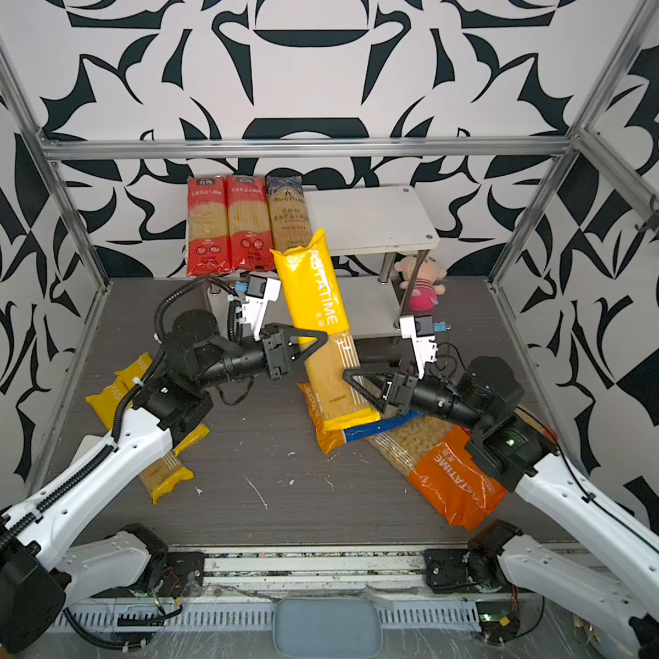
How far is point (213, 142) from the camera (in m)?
0.961
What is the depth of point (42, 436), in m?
0.980
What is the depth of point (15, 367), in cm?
89.2
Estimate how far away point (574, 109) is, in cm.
91.0
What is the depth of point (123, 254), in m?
1.214
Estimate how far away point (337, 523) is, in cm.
81.3
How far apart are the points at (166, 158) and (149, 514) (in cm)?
79.2
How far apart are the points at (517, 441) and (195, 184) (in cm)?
75.8
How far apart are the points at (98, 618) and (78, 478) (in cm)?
44.4
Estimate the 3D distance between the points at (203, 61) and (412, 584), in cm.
107.3
